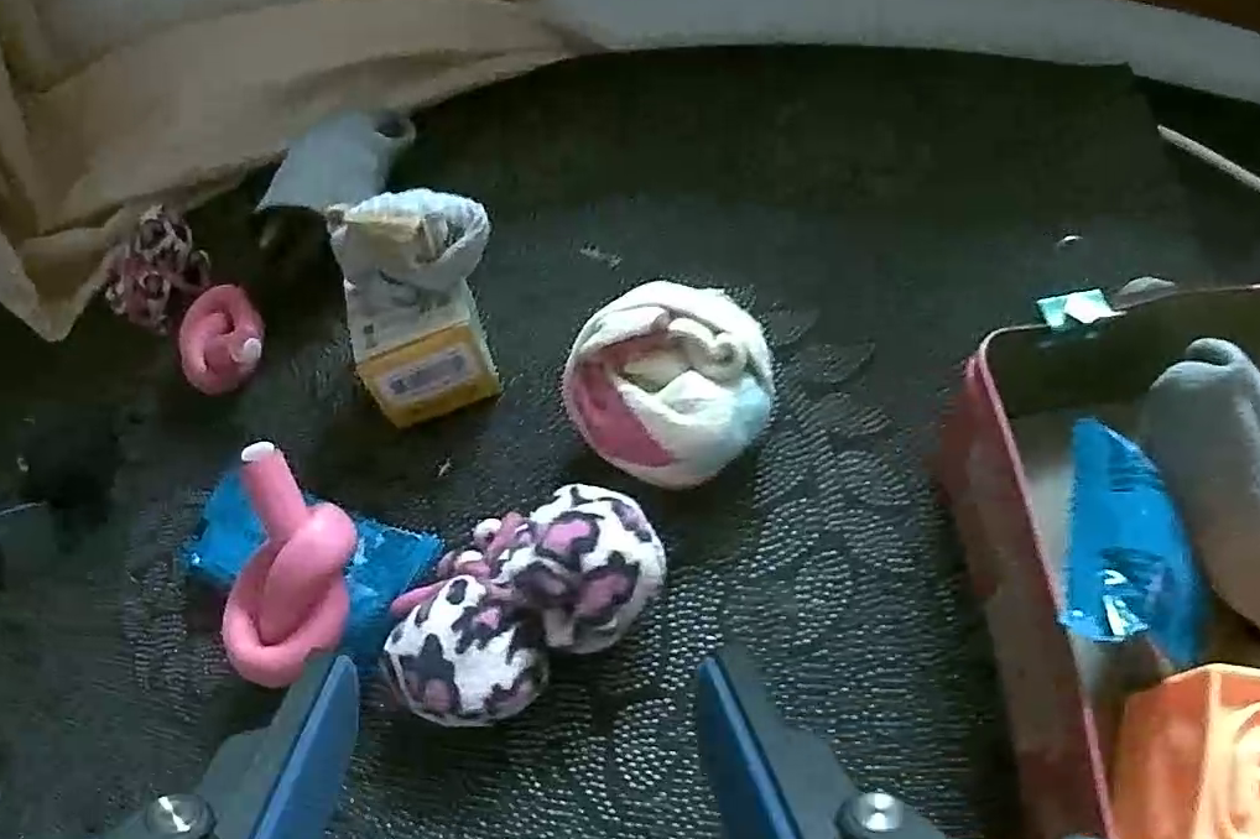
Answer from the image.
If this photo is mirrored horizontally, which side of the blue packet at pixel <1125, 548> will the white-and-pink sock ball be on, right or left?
right
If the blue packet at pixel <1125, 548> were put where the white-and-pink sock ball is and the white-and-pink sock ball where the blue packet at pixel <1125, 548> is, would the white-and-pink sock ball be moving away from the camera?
no
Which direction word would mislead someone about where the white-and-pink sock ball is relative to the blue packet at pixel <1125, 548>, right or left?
right
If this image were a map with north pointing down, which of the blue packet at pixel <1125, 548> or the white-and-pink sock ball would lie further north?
the blue packet
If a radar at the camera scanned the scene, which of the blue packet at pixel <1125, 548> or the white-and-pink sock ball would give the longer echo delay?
the white-and-pink sock ball
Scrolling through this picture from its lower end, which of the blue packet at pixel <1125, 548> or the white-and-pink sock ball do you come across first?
the blue packet
